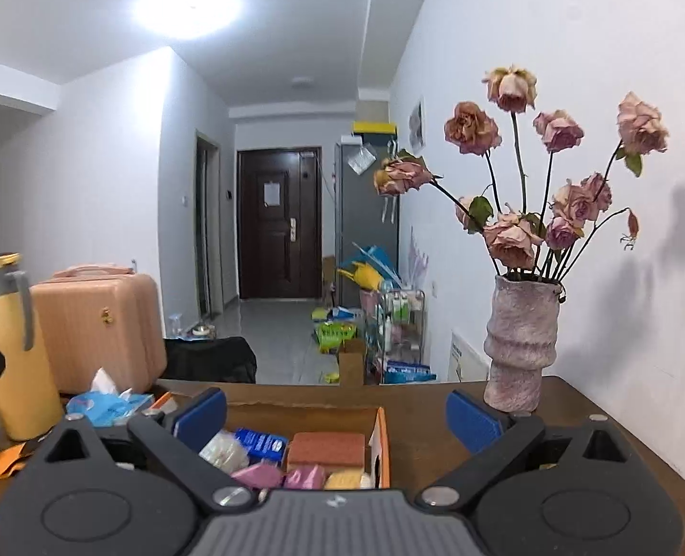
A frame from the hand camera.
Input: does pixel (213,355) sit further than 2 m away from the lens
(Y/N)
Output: N
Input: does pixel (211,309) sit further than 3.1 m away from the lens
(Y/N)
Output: Y
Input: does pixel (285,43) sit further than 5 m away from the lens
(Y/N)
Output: N
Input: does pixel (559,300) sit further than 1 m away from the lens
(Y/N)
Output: N
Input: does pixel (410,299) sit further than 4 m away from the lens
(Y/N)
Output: N
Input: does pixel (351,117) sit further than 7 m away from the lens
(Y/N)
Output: N
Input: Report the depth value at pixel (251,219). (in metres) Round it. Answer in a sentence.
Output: The z-distance from the camera to pixel (251,219) is 4.8 m.
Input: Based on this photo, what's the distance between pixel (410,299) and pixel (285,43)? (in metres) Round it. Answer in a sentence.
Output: Pixel (410,299) and pixel (285,43) are 2.5 m apart.
